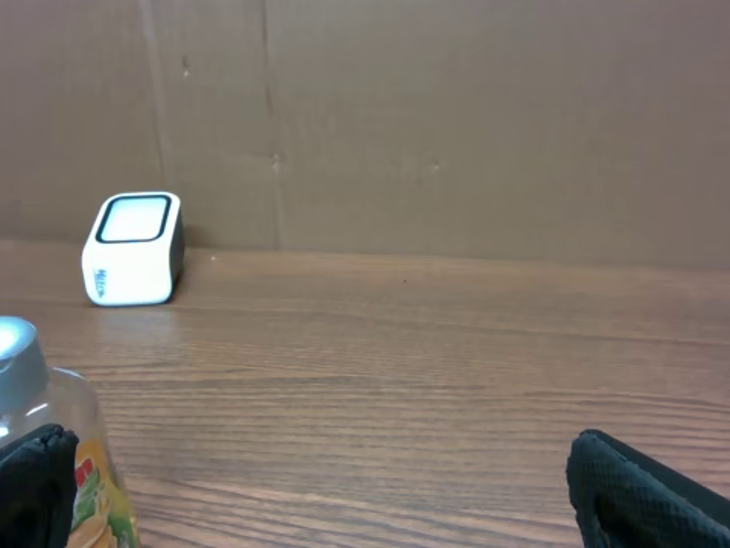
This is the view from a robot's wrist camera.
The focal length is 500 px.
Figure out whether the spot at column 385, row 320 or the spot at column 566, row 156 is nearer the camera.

spot at column 385, row 320

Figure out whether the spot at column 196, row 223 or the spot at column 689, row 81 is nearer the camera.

spot at column 689, row 81

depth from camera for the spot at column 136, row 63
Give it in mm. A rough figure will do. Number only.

564

